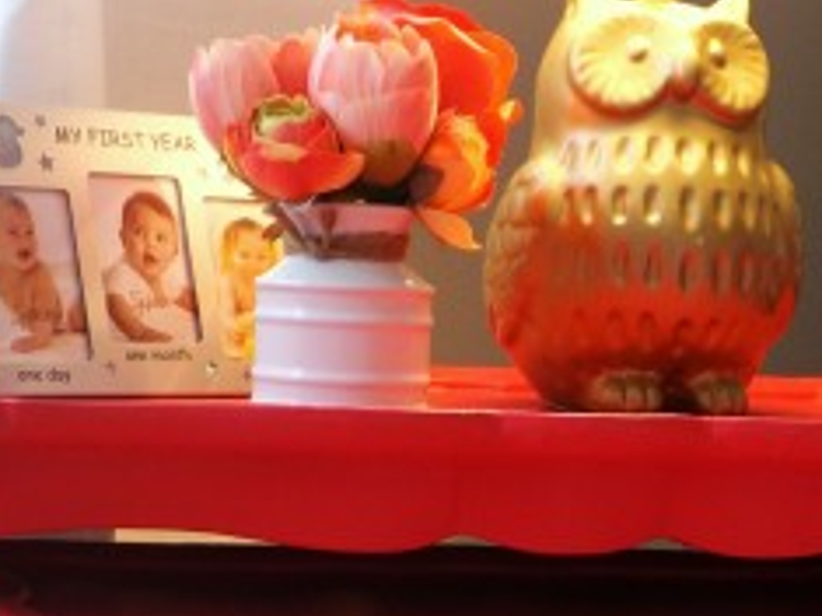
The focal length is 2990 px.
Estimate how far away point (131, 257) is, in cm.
128.2
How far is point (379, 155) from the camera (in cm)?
122.1
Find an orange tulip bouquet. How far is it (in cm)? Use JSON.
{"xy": [365, 120], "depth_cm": 119.9}
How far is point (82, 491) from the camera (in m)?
1.167
